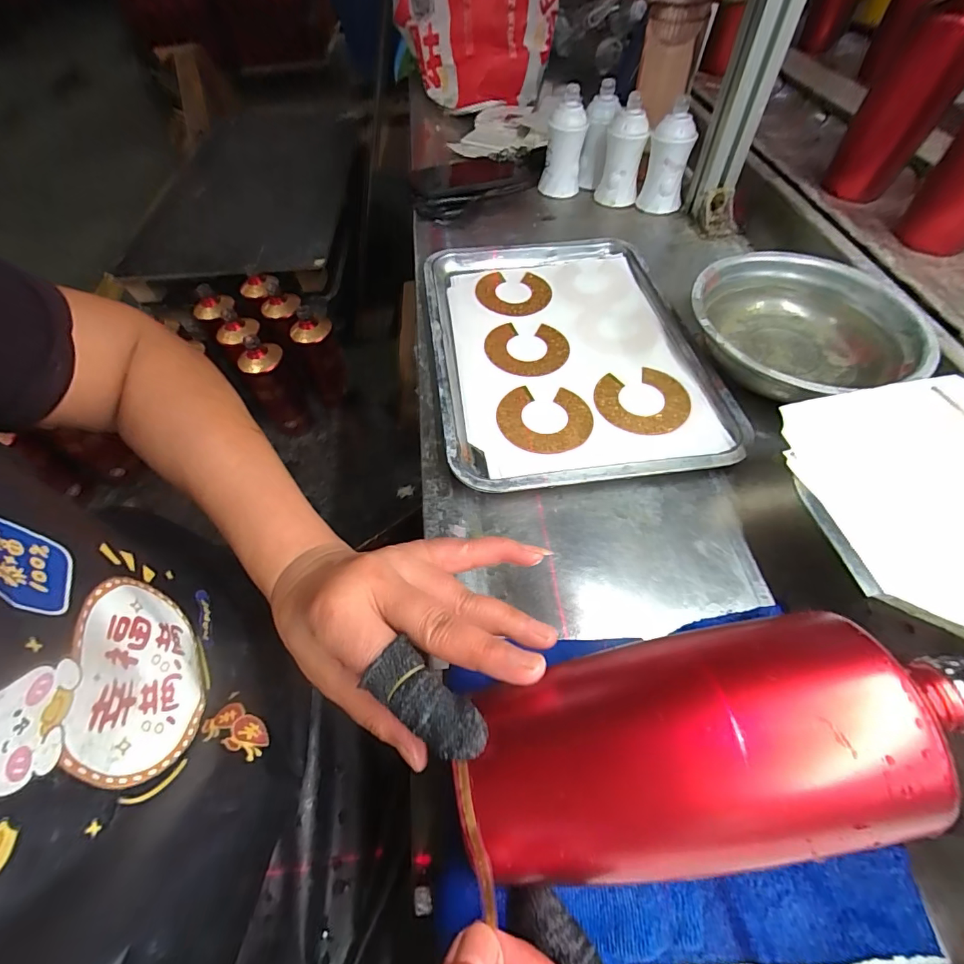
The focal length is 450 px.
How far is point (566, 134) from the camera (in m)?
0.597
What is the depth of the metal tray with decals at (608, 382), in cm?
45.0
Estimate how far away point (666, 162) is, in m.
0.568
